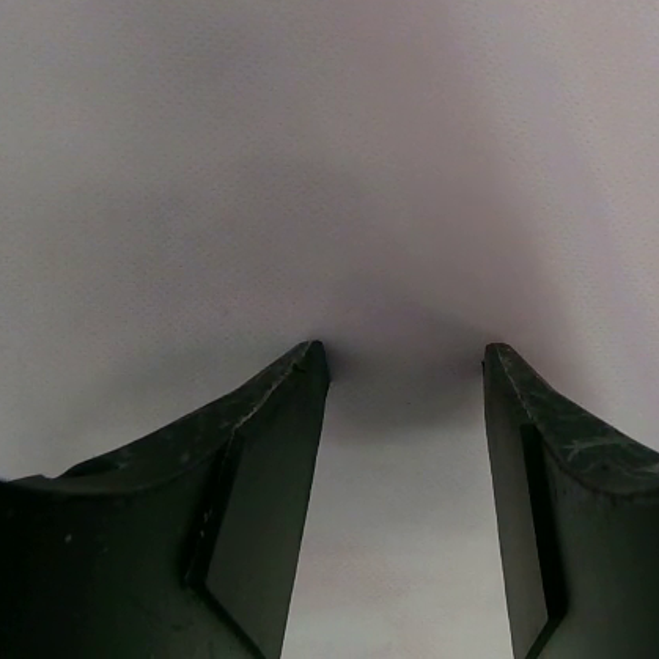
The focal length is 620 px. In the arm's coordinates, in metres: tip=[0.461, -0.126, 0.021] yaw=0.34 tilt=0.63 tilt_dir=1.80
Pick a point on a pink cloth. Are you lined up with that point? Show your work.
Pink cloth: pixel (406, 140)
Where the gripper would land if lowered vertically: (401, 351)
Error right in the picture ≈ 0.002 m
Error up in the picture ≈ 0.050 m
Picture right, in the arm's axes = (cos(yaw), sin(yaw)) = (cos(0.34), sin(0.34)) = (0.943, 0.333)
Picture up, in the arm's axes = (-sin(yaw), cos(yaw)) = (-0.333, 0.943)
Move = error right * picture right + error up * picture up = 0.002 * (0.943, 0.333) + 0.050 * (-0.333, 0.943) = (-0.015, 0.048) m
Target = tip + move = (0.461, -0.126) + (-0.015, 0.048) = (0.446, -0.078) m
Length of the move = sqrt((-0.015)^2 + 0.048^2) = 0.050 m
Lined up (within 0.02 m)? 0.050 >= 0.02, so no
